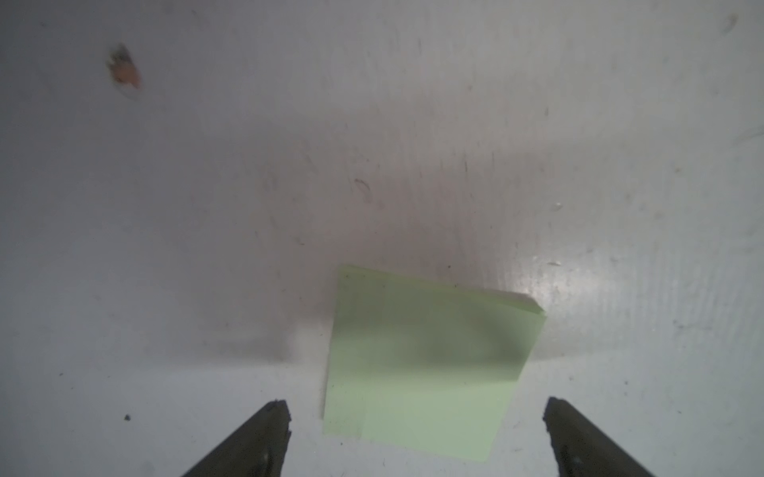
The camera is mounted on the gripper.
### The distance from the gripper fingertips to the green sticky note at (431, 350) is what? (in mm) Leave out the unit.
24

